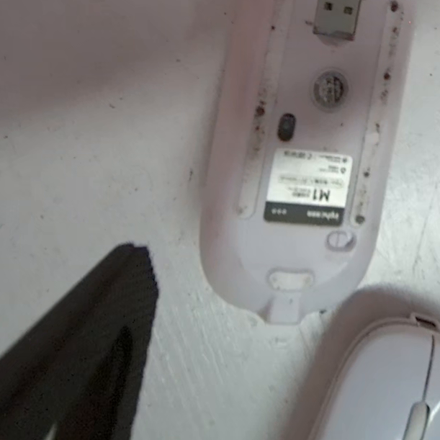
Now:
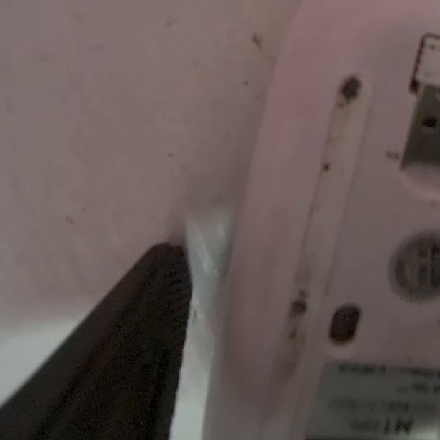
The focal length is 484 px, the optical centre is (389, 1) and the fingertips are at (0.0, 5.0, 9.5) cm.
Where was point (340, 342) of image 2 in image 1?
[284, 137]
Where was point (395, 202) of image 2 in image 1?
[311, 50]
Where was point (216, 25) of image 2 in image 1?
out of view
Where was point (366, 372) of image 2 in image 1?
[300, 157]
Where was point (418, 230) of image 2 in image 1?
[325, 67]
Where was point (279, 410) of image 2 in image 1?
[250, 178]
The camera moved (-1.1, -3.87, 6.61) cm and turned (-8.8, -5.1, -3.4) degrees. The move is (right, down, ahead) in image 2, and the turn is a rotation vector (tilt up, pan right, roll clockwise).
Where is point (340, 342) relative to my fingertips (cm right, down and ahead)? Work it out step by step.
In image 1: (284, 137)
Lens distortion: small
Corrected for the turn = (284, 137) rotated by (8.8, 5.1, 3.4) degrees = (325, 53)
Shift in y = 53 − 342 = -289 px
Pixels from centre = 53 − 1 = 52 px
Depth = (focal length × move down − pixels from centre × move ahead) / shift = (484 × (-3.87) − 52 × 6.61) / (-289) = (-1873.08 − 343.72) / (-289) = -2216.8 / (-289) = 7.7 cm
Right of the camera ≈ -0.8 cm
Down from the camera ≈ 5.1 cm
Offset = (right, down, depth) − fingertips = (-0.8, 5.1, 7.7) − (0.0, 5.0, 9.5) = (-0.8, 0.1, -1.8) cm
Between the fingers? yes
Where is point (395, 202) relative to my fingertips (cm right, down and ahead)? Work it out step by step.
In image 1: (311, 50)
Lens distortion: small
Corrected for the turn = (311, 50) rotated by (8.8, 5.1, 3.4) degrees = (354, -28)
Shift in y = -28 − 202 = -230 px
Pixels from centre = -28 − 1 = -29 px
Depth = (focal length × move down − pixels from centre × move ahead) / shift = (484 × (-3.87) − (-29) × 6.61) / (-230) = (-1873.08 − (-191.69)) / (-230) = -1681.39 / (-230) = 7.3 cm
Right of the camera ≈ 0.1 cm
Down from the camera ≈ 2.8 cm
Offset = (right, down, depth) − fingertips = (0.1, 2.8, 7.3) − (0.0, 5.0, 9.5) = (0.1, -2.2, -2.2) cm
Between the fingers? no
